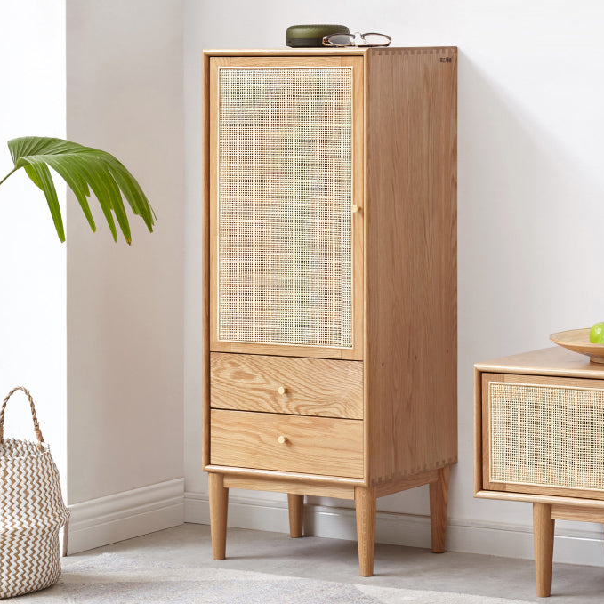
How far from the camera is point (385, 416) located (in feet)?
17.9

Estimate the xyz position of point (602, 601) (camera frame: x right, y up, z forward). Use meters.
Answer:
(0.72, -0.72, 5.05)

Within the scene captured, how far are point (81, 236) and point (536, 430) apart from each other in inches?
64.0

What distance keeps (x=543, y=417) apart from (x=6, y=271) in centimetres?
185

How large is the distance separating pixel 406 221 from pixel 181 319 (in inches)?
52.2

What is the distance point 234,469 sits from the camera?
5.66 meters

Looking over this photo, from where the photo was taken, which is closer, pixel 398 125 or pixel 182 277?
pixel 398 125

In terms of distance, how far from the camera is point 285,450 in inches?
219

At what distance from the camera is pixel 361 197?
531 centimetres

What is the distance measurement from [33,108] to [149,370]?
0.97 m

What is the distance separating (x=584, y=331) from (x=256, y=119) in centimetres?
101

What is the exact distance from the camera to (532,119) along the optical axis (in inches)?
226

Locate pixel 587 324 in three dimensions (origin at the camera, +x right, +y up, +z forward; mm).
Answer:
(764, -59, 5638)

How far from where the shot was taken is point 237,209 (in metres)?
5.57

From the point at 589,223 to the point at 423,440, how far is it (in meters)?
0.74

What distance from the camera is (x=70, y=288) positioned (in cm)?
590

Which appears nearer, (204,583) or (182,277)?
(204,583)

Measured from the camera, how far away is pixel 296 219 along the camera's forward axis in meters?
5.45

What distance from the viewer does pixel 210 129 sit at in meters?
5.62

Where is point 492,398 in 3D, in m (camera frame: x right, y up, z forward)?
(0.45, -0.23, 5.03)
